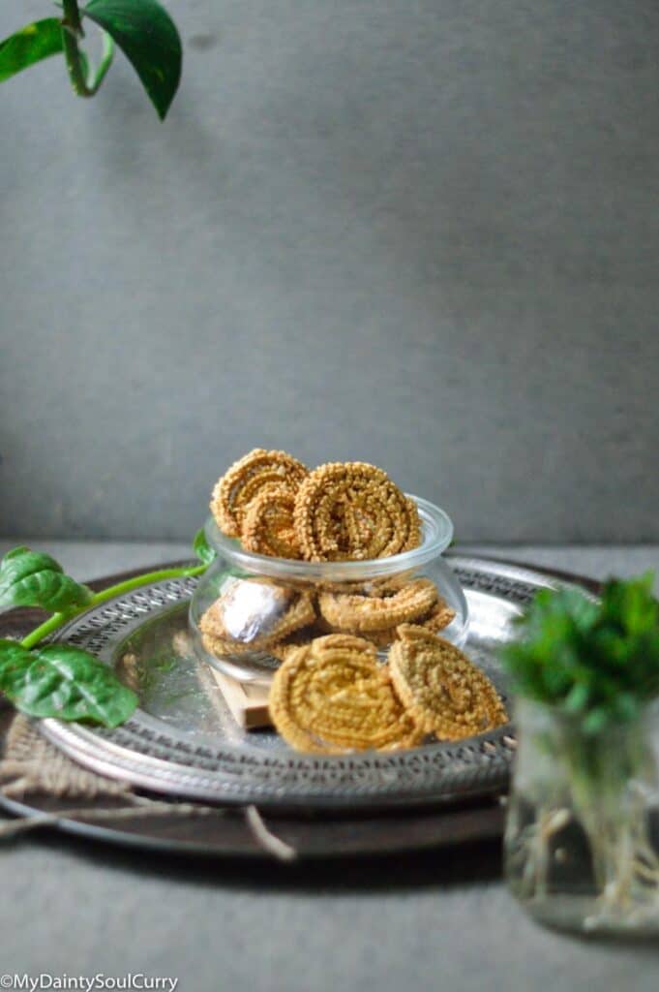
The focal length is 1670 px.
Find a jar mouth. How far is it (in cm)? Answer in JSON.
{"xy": [341, 569], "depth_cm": 82.4}
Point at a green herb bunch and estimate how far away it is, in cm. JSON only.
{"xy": [590, 653], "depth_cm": 65.5}
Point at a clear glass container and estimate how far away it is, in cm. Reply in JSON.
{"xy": [320, 600], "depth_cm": 82.9}
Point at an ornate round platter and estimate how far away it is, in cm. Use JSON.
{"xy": [262, 761], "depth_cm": 74.2}
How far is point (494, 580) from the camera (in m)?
0.970
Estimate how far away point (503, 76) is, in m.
1.067
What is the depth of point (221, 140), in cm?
109.0
